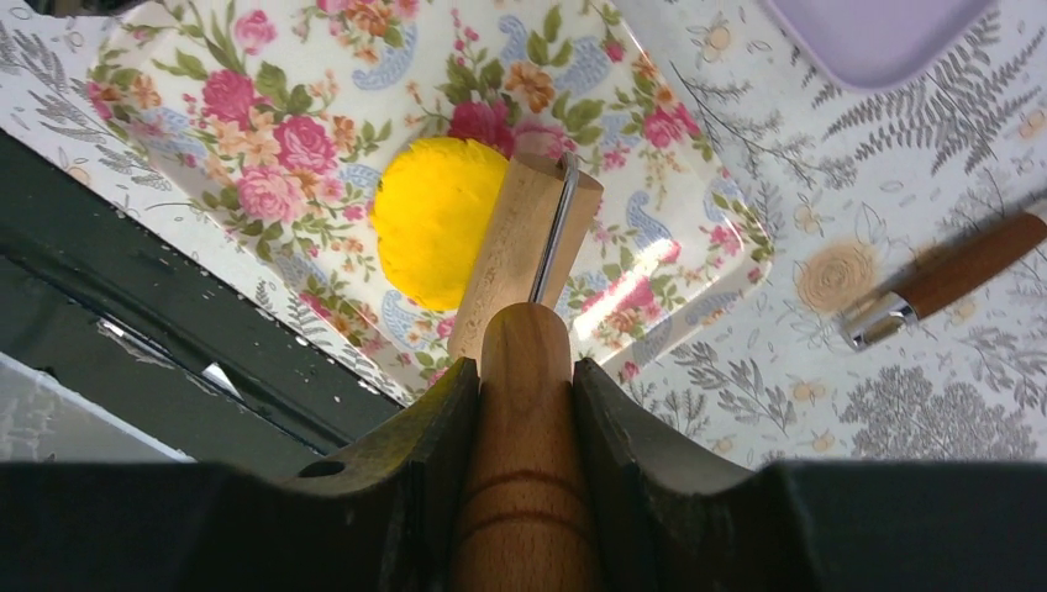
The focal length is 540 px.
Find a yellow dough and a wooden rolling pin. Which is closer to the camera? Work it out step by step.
Yellow dough: at (441, 179), depth ≈ 25.4 cm
Wooden rolling pin: at (506, 264), depth ≈ 21.3 cm
Depths: 21.3 < 25.4
Answer: wooden rolling pin
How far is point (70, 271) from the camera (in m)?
0.29
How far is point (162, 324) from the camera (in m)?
0.31
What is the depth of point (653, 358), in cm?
31.2
